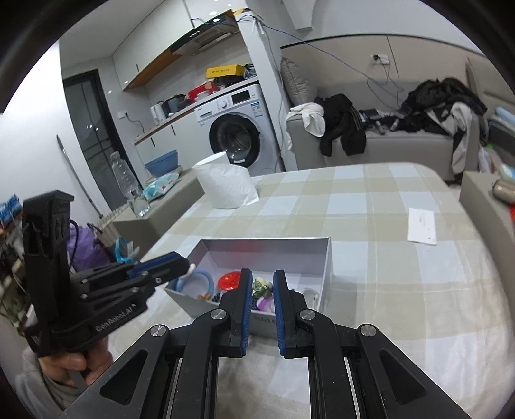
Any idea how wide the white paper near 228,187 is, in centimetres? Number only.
12.0
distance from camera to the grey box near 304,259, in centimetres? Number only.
22.8
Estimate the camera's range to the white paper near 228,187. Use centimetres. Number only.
45.8
